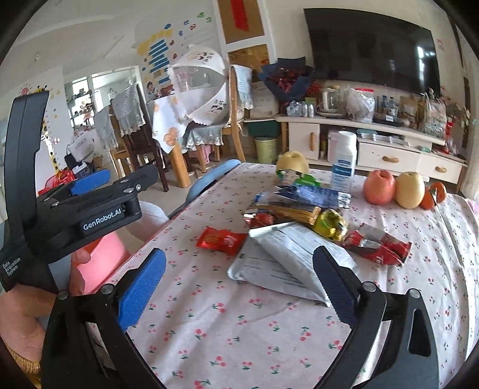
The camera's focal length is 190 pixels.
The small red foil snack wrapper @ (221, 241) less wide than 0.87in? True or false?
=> false
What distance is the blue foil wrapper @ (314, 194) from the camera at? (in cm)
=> Around 28cm.
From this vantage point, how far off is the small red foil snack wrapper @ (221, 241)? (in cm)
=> Somewhere near 28cm.
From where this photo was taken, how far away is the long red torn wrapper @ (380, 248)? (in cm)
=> Roughly 20cm from the viewpoint.
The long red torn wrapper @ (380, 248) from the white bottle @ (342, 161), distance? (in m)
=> About 0.19m.
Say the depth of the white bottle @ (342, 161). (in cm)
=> Estimated at 33cm.
